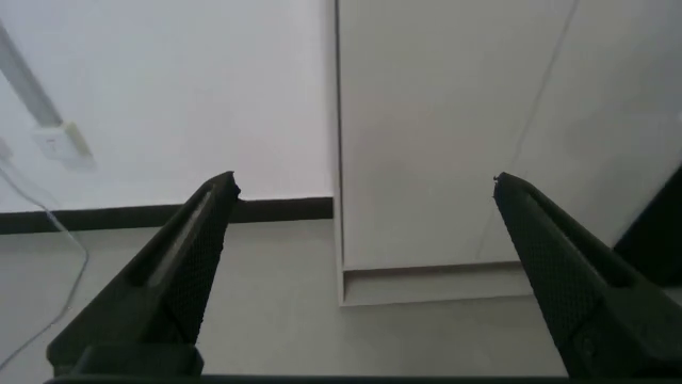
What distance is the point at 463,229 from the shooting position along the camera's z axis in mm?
636

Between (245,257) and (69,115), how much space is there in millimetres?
493

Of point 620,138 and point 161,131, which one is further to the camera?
point 161,131

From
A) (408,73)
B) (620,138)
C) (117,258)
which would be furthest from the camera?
(117,258)

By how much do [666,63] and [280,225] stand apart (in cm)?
81.2

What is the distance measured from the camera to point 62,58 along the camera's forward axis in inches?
26.32

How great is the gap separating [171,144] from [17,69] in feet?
0.965

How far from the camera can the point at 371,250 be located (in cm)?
65.2

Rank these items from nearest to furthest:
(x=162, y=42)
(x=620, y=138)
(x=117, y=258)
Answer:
(x=620, y=138) → (x=162, y=42) → (x=117, y=258)

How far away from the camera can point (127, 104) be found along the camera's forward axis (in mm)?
734

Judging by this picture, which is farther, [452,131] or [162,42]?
[162,42]

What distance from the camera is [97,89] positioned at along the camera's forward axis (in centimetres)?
71.0

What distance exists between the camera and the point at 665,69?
447 mm

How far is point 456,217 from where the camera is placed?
0.609 m

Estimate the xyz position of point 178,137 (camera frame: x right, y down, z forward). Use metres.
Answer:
(-0.357, -0.137, 0.791)

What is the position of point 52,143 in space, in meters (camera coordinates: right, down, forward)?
(-0.612, -0.117, 0.751)

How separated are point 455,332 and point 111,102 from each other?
87.9 centimetres

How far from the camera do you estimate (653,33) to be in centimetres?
41.5

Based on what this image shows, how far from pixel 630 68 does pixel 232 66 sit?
64.9 cm

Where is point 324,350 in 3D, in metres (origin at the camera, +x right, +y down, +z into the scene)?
(-0.024, 0.317, 0.723)

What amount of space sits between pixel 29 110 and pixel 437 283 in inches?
37.10

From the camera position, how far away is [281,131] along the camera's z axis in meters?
0.800

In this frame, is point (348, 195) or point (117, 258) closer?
point (348, 195)
